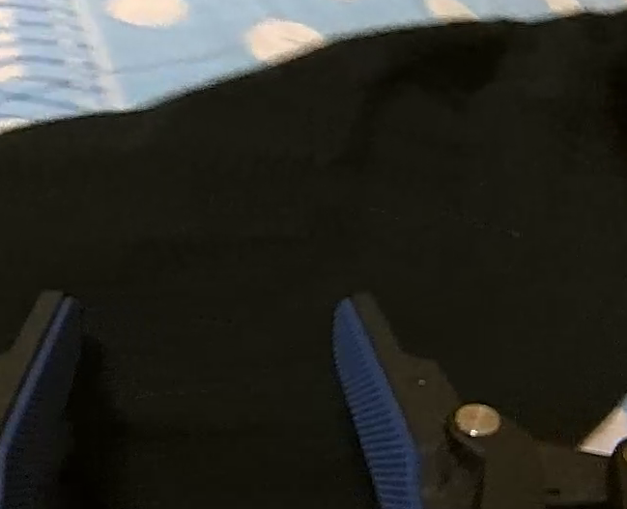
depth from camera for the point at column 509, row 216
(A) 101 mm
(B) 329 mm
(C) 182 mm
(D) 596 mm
C
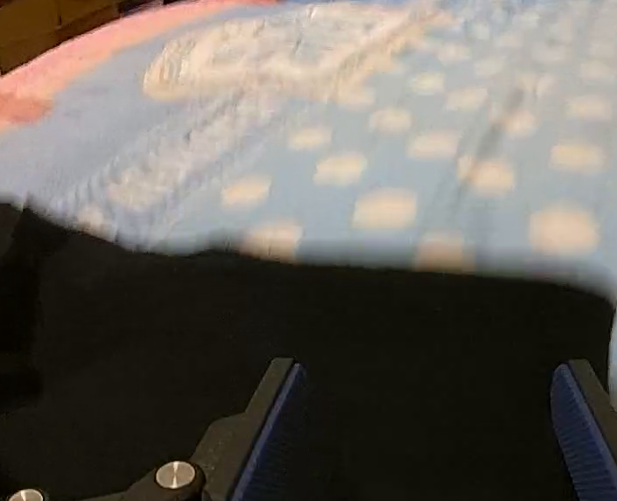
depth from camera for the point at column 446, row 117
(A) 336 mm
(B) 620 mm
A
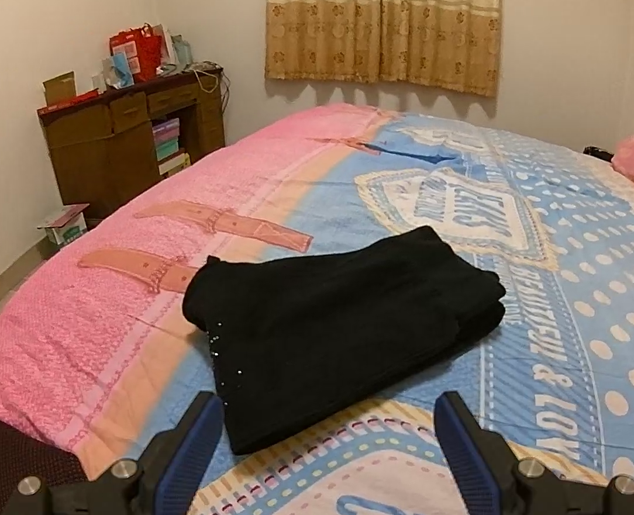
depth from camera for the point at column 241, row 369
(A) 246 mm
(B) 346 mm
A
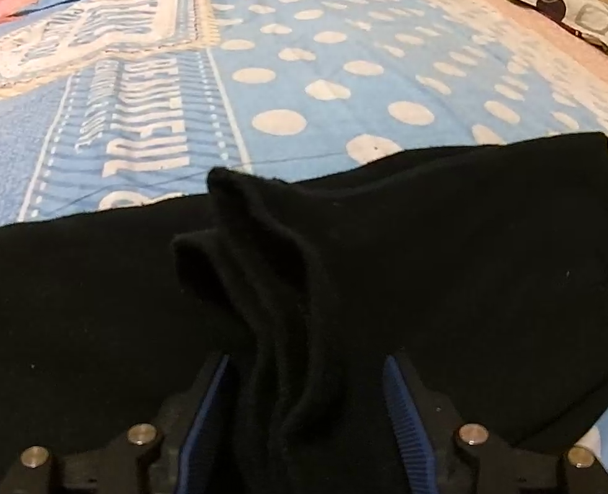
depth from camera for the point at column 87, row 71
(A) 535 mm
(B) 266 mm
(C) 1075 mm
B
